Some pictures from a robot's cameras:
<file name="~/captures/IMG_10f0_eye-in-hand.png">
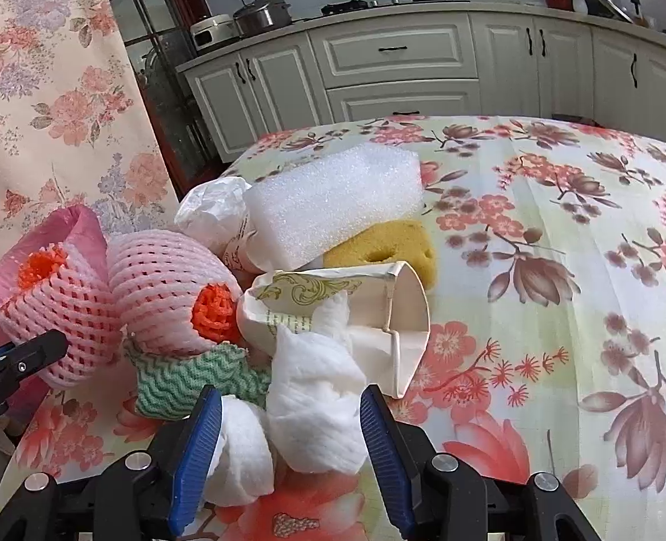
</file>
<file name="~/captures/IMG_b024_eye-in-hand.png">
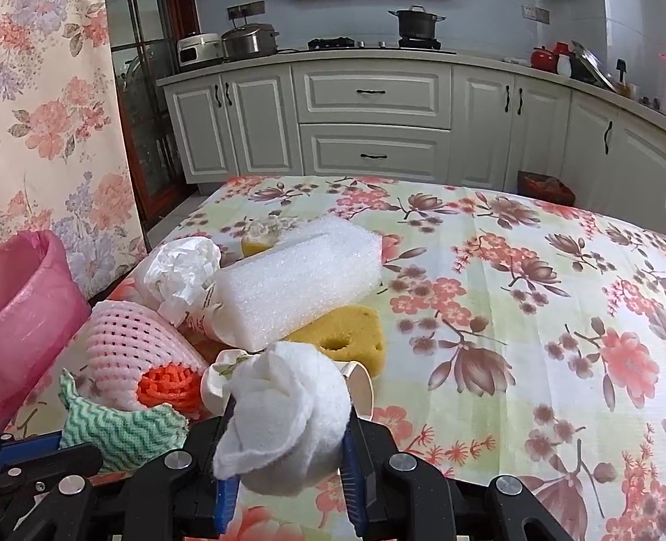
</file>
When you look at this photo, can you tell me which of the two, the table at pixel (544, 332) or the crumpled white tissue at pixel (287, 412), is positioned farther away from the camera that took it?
That would be the table.
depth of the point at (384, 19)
The point at (384, 19) sits about 161.8 centimetres away.
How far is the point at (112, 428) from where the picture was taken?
It's roughly 13.6 centimetres from the lens.
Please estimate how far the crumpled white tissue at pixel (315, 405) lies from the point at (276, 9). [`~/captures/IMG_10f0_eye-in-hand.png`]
It comes to 199.9 centimetres.
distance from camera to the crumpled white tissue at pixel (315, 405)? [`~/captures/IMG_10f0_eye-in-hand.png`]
Somewhere near 13.3 centimetres.
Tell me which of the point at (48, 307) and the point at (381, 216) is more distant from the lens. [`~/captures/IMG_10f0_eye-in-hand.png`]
The point at (381, 216) lies farther out.
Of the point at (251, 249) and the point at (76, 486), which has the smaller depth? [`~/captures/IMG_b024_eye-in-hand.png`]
Should be the point at (76, 486).
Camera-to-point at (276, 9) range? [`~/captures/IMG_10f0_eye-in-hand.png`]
Close to 148.3 centimetres.
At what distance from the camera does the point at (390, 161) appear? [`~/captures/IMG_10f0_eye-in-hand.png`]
Close to 25.2 centimetres.
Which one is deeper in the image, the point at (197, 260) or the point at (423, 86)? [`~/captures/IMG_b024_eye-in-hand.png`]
The point at (423, 86) is the farther one.
